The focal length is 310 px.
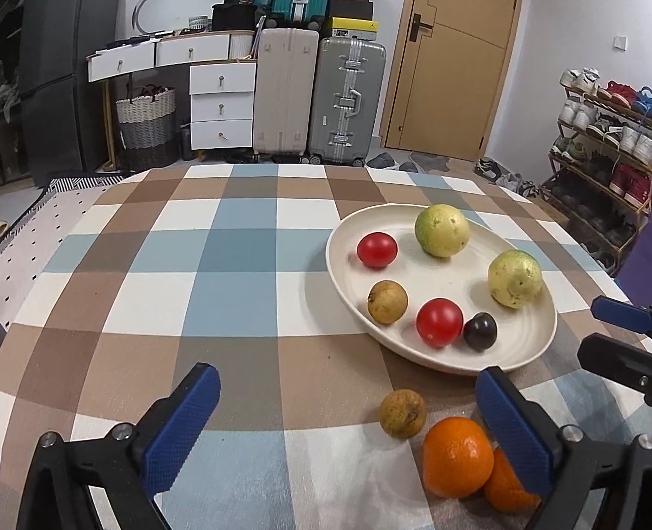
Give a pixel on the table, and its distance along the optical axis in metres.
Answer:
(105, 284), 0.232 metres

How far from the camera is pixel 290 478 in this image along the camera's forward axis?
0.445 ft

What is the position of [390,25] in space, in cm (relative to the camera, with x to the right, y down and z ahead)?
(53.7, -221.0, 215.4)

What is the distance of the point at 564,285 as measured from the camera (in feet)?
0.97

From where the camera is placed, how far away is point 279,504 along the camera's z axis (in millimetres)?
123

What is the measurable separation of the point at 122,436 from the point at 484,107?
358.3cm

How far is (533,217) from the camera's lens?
0.45 meters

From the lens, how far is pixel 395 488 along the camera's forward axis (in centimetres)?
13.3

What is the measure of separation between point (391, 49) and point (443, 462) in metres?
3.09

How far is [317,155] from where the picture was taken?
2030mm

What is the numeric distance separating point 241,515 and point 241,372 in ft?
0.30

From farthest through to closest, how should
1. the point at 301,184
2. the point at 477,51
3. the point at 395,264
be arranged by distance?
the point at 477,51, the point at 301,184, the point at 395,264

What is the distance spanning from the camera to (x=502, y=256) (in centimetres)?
24.1

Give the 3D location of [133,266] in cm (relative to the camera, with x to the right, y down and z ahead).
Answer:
(-18.5, -0.1, 25.5)

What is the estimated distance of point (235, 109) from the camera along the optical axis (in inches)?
69.85

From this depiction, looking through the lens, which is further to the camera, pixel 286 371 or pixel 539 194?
pixel 539 194

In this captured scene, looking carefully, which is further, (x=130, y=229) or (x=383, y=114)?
(x=383, y=114)

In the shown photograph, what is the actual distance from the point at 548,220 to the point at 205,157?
7.002 feet
